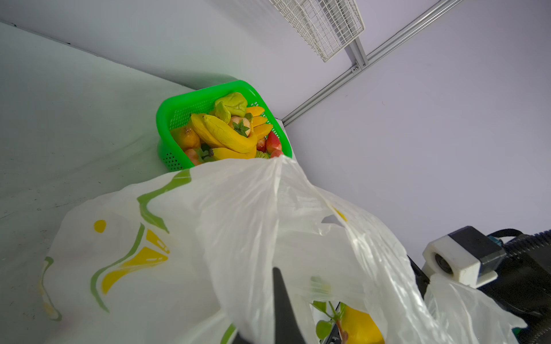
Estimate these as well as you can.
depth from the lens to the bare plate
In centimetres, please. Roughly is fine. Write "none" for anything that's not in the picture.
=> none
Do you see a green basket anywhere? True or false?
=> True
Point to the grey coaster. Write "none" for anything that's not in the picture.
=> none
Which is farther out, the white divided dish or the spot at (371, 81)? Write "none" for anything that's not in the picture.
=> none
